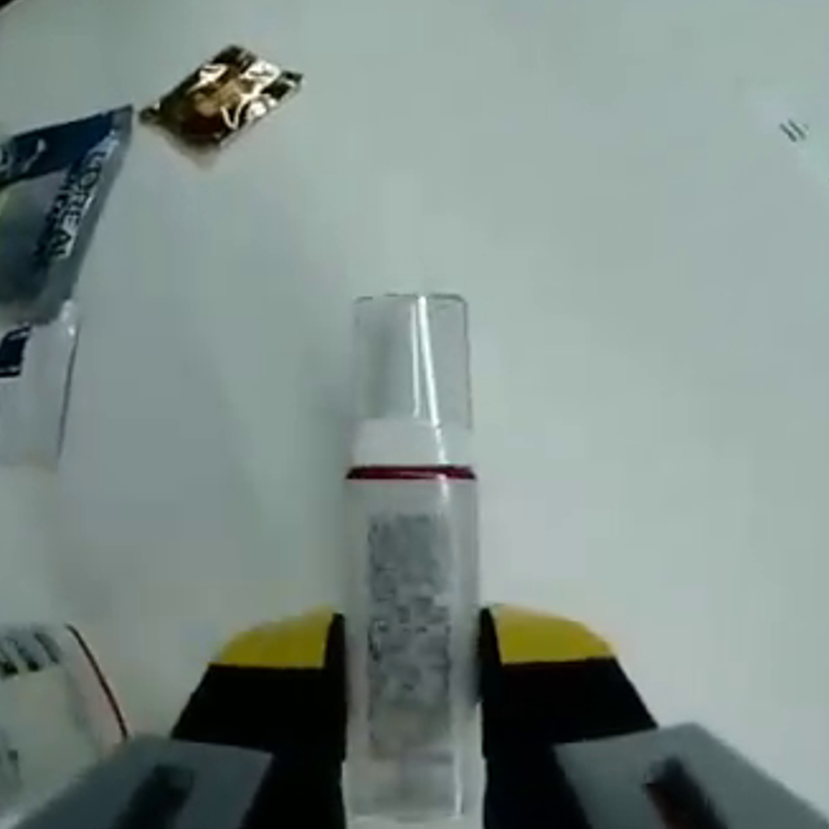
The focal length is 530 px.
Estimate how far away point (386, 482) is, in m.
0.104
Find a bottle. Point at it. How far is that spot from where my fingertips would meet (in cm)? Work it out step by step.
Where the fingertips would meet: at (462, 593), depth ≈ 12.8 cm
Bottle: at (411, 617), depth ≈ 9.6 cm
Forward = object depth - fingertip depth = 9.6 - 12.8 = -3.2 cm
Right of the fingertips ≈ -1.2 cm
Down from the fingertips ≈ -0.9 cm
Straight-line distance = √(forward² + right² + down²) = √((-3.2)² + (-1.2)² + (-0.9)²) = 3.5 cm
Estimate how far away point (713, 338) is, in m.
0.178
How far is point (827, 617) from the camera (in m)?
0.142
